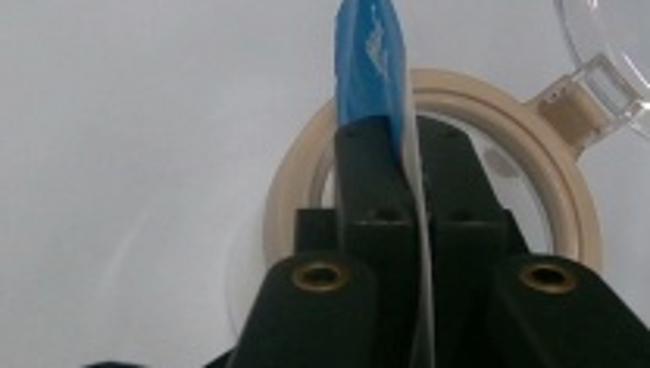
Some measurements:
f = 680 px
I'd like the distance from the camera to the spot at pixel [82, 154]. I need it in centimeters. 23 cm
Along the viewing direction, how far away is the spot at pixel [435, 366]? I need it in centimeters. 9 cm
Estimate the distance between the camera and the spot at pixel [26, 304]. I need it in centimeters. 21 cm
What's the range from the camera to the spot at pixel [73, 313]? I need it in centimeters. 22 cm
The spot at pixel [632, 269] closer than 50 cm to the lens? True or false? True
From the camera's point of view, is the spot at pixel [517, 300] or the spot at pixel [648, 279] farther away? The spot at pixel [648, 279]
